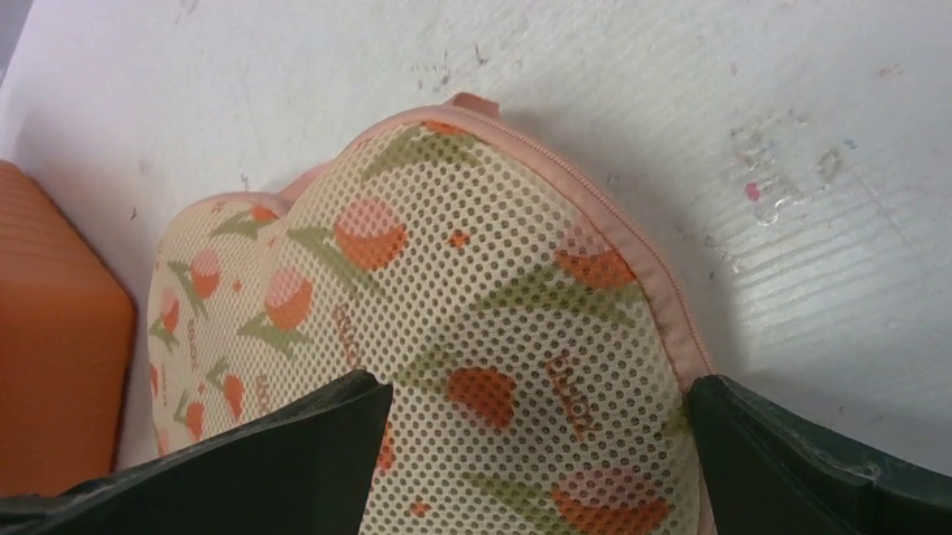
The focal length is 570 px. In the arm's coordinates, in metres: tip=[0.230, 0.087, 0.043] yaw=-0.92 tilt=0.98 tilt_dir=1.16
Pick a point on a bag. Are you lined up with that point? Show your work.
Bag: at (443, 267)
Going straight down, the gripper lands at: (536, 380)
Gap right in the picture: about -0.026 m
Gap up in the picture: about 0.030 m
Picture right, in the arm's axes = (cos(yaw), sin(yaw)) = (cos(-0.92), sin(-0.92)) = (0.606, -0.796)
Picture up, in the arm's axes = (-sin(yaw), cos(yaw)) = (0.796, 0.606)
Move = gap right * picture right + gap up * picture up = -0.026 * (0.606, -0.796) + 0.030 * (0.796, 0.606) = (0.008, 0.039) m
Target = tip + move = (0.230, 0.087) + (0.008, 0.039) = (0.238, 0.126) m
Distance to move = sqrt(0.008^2 + 0.039^2) = 0.040 m
Lined up (within 0.02 m)? 0.040 >= 0.02, so no
